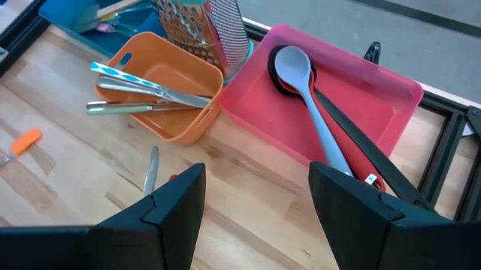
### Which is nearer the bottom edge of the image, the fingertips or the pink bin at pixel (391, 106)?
the fingertips

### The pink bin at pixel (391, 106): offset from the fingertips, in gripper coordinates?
9.5 inches right, 1.7 inches down, 11.9 inches forward

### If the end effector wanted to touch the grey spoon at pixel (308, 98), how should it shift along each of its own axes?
3.7 inches right, 1.0 inches down, 10.9 inches forward

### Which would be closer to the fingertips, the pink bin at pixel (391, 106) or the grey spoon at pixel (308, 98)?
grey spoon

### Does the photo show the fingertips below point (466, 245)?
no

